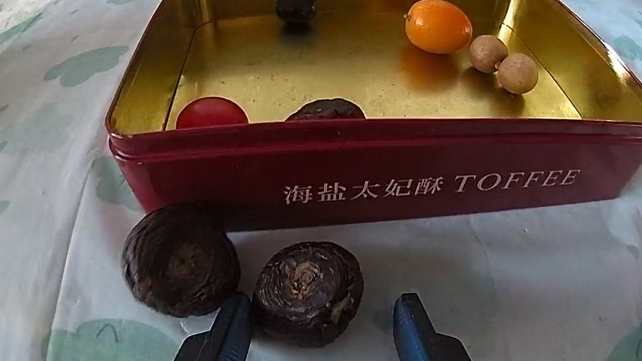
Towing the orange fruit at 439,27 and the dark fruit at 310,289 away from the lens together, is the dark fruit at 310,289 the trailing one?
Answer: yes
If the camera image is displayed rotated a half-turn, which side, right or left, would the dark fruit at 310,289 be on relative to the red fruit at 201,113?
Answer: left
To stretch a string straight from the camera to one object, which needs the shorter string, the orange fruit at 439,27 or the dark fruit at 310,289?
Answer: the dark fruit
Suppose the gripper picks items starting from the bottom of the frame and working up. Which of the red fruit at 201,113 or the orange fruit at 439,27 does it pick first?
Answer: the red fruit
For a viewer looking at a mirror reflection of this photo, which item sits on the left-hand side, the red fruit at 201,113 or the orange fruit at 439,27?
Answer: the orange fruit
Which side of the orange fruit at 439,27 would I tap, left or right as seen in the image, to move it closer to the dark fruit at 310,289?
Answer: right
